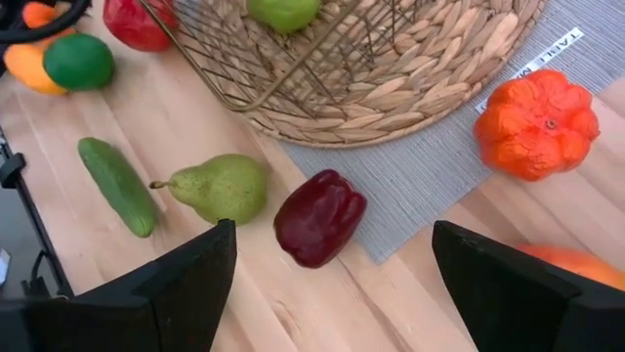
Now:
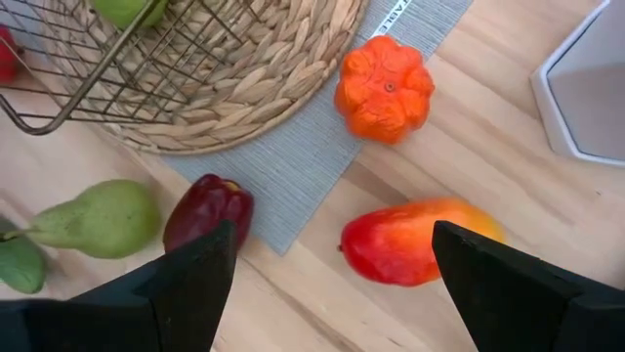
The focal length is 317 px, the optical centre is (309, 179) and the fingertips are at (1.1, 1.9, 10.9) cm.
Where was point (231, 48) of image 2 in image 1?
[373, 54]
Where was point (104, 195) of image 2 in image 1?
[231, 166]
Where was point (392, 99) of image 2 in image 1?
[550, 136]
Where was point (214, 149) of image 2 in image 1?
[334, 146]
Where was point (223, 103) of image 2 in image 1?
[353, 104]
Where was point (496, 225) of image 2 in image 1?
out of view
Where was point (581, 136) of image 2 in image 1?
out of view
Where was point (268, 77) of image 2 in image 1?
[405, 89]
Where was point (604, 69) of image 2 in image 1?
out of view
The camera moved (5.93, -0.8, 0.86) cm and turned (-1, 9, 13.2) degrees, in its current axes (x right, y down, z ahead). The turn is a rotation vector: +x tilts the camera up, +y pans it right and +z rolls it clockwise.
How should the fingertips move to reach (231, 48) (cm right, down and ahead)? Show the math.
Same point in image 1: (373, 54)
Lens distortion: small
Without the rotation = (373, 54) rotated by (1, -9, -13.2) degrees = (293, 44)
Parallax in x = 293 - 231 = 62 px
Pixels from centre = 293 - 309 = -16 px
Depth = (focal length × move right - pixels from centre × move ahead) / parallax = (317 × 5.93 - (-16) × 0.86) / 62 = (1879.81 - (-13.76)) / 62 = 1893.57 / 62 = 30.5 cm
Right of the camera = (x - centre x) × depth / focal length = (231 - 309) × 30.5 / 317 = -7.5 cm
Down from the camera = (y - centre y) × depth / focal length = (48 - 179) × 30.5 / 317 = -12.6 cm
From the fingertips = (right, down, depth) - fingertips = (-7.5, -12.6, 30.5) - (1.1, 1.9, 10.9) = (-8.6, -14.5, 19.6) cm
Between the fingers? no
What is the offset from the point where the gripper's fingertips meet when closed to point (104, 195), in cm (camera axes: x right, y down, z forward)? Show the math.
Same point in image 1: (231, 166)
Lens distortion: small
Without the rotation = (231, 166) rotated by (1, -9, -13.2) degrees = (174, 185)
Parallax in x = 174 - 104 = 70 px
Pixels from centre = 174 - 309 = -135 px
Depth = (focal length × move right - pixels from centre × move ahead) / parallax = (317 × 5.93 - (-135) × 0.86) / 70 = (1879.81 - (-116.1)) / 70 = 1995.91 / 70 = 28.5 cm
Right of the camera ≈ -18.7 cm
Down from the camera ≈ 1.5 cm
From the fingertips = (right, down, depth) - fingertips = (-18.7, 1.5, 28.5) - (1.1, 1.9, 10.9) = (-19.8, -0.4, 17.6) cm
Between the fingers? no
